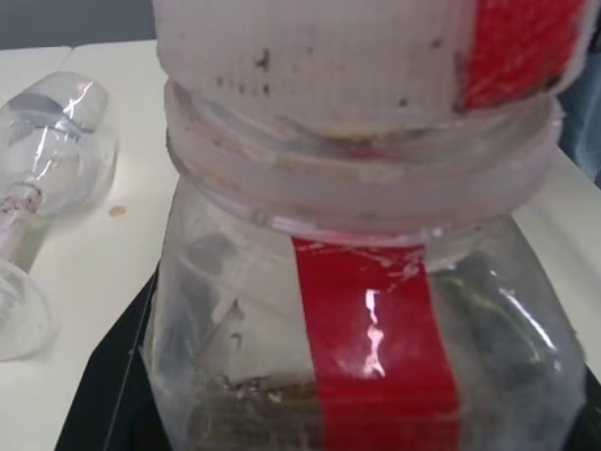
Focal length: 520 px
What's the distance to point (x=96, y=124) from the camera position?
319 millimeters.
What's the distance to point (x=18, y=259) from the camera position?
272 millimeters.
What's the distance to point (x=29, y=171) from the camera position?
282 millimeters.
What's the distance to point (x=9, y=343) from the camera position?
229 millimeters.
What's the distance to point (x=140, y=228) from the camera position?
292 millimeters.
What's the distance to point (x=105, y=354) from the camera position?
69 millimeters.
